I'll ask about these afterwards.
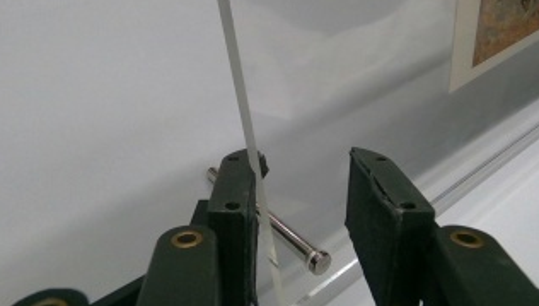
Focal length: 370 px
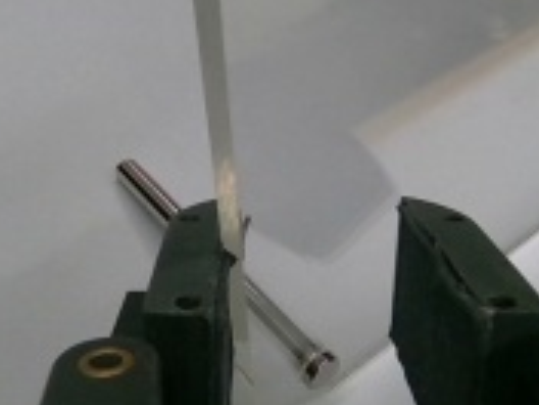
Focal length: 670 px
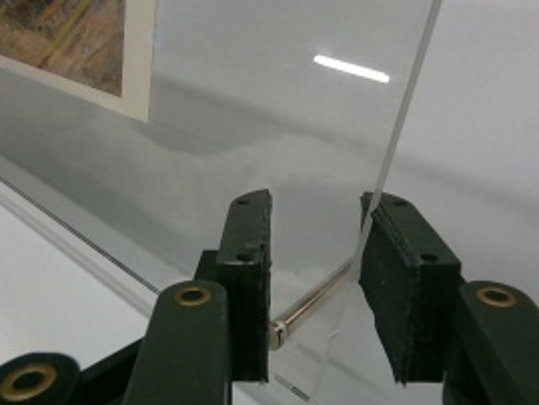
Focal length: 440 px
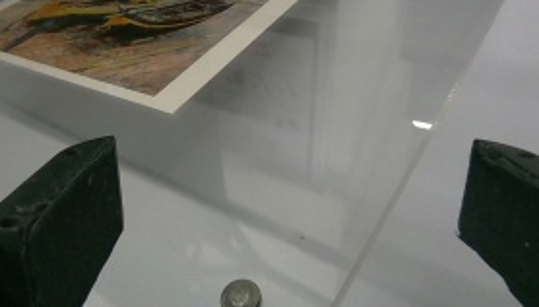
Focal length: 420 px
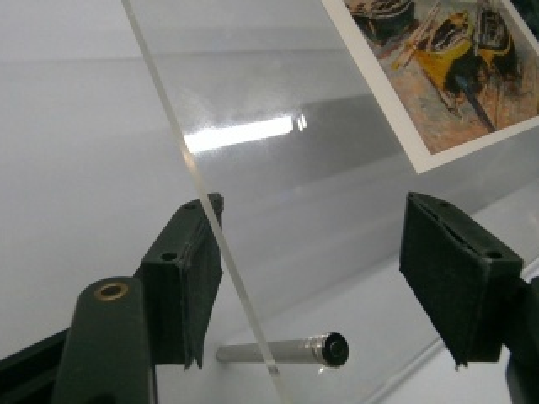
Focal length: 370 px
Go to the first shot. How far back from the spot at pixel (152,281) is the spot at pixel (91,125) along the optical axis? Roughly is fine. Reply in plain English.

Looks like 0.11 metres.

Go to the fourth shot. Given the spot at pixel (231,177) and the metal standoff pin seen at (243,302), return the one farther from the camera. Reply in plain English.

Farther: the spot at pixel (231,177)

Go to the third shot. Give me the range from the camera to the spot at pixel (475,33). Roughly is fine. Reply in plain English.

0.23 metres.

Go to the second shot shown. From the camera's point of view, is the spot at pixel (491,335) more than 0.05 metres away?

Yes

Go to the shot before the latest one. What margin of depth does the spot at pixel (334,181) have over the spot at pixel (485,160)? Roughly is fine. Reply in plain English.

About 0.08 metres further away.

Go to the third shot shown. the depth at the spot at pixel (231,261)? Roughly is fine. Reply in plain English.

I'd estimate 0.08 metres.

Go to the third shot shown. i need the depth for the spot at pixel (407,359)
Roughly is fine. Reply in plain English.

Estimated at 0.08 metres.

